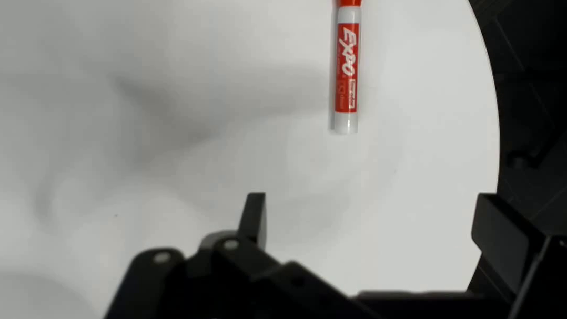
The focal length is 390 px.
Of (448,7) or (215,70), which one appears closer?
(215,70)

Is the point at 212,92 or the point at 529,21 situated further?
the point at 529,21

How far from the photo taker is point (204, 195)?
0.975 ft

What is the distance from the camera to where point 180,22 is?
0.26m

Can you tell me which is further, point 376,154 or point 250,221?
point 376,154

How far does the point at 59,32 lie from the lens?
24.5cm

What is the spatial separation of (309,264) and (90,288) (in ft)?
0.57

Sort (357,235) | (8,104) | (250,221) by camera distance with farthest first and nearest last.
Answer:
(357,235) → (8,104) → (250,221)

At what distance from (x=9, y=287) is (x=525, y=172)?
1.60 metres

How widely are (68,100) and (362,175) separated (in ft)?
0.73

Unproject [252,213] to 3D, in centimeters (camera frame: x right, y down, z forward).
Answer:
(-1.1, 1.9, 13.7)

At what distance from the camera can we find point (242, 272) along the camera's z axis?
3.98 inches

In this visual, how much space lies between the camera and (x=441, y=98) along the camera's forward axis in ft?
1.05

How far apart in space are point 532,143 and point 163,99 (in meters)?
1.51

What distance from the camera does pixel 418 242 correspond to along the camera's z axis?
35.8 cm

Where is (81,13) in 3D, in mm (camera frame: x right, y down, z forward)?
(-124, -90, 244)

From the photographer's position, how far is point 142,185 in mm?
285

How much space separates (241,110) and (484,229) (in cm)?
18.6

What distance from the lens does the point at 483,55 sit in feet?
1.04

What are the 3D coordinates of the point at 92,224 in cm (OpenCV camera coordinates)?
(-13.9, 4.8, 28.6)

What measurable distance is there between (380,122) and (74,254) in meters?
0.26

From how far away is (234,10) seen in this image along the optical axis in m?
0.26

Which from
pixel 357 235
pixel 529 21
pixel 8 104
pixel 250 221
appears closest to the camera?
pixel 250 221
